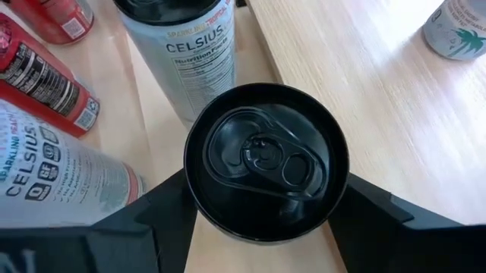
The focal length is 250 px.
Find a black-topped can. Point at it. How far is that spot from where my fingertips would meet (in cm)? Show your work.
Where the fingertips would meet: pixel (265, 176), depth ≈ 10.9 cm
Black-topped can: pixel (267, 158), depth ≈ 7.5 cm
Ahead = object depth - fingertip depth = 7.5 - 10.9 = -3.4 cm
Right of the fingertips ≈ -0.3 cm
Down from the fingertips ≈ -1.1 cm
Total distance = sqrt(ahead^2 + right^2 + down^2) = sqrt((-3.4)^2 + (-0.3)^2 + (-1.1)^2) = 3.6 cm
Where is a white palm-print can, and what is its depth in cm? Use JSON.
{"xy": [454, 26], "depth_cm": 20.1}
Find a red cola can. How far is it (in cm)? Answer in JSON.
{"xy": [41, 86], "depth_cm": 17.7}
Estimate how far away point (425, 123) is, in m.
0.204
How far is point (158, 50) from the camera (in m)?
0.117
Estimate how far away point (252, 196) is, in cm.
7.4
